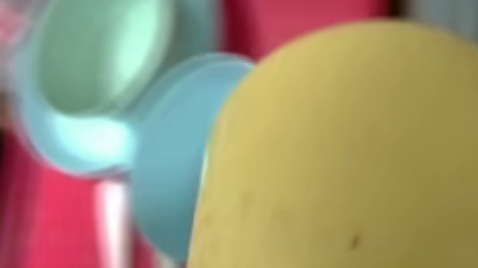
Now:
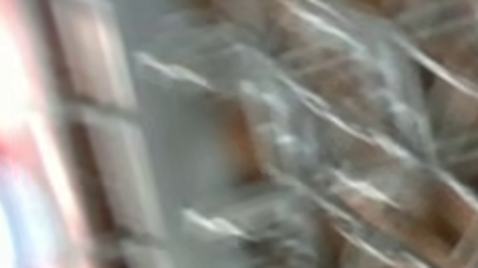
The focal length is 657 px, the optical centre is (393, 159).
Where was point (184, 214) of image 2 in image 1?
out of view
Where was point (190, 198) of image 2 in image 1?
out of view
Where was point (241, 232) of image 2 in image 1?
out of view
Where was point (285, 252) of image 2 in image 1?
out of view
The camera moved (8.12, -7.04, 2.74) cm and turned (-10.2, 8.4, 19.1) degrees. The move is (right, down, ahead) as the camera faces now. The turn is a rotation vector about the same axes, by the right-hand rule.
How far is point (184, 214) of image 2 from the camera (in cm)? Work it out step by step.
Same point in image 1: out of view, so can't triangulate
Depth by eye ~ 28.0 cm
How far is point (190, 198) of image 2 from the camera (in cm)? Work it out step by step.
Same point in image 1: out of view, so can't triangulate
Depth by eye ~ 28.7 cm
